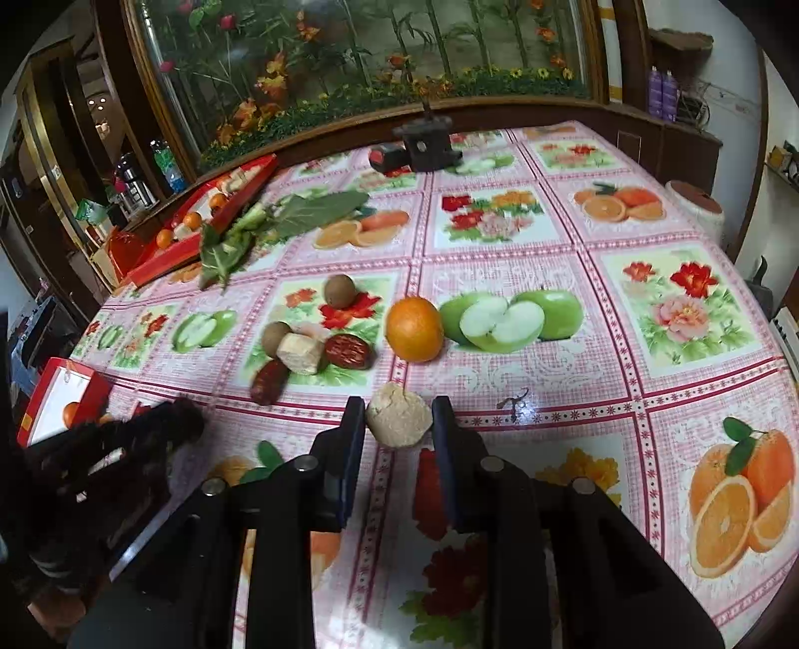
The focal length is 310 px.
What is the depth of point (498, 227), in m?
0.226
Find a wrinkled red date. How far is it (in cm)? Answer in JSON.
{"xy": [345, 350], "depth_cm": 15.8}
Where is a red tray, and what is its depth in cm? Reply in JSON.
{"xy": [154, 262], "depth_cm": 32.7}
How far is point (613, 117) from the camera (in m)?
0.708
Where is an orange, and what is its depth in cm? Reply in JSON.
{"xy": [414, 332], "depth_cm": 14.2}
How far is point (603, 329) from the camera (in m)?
0.140
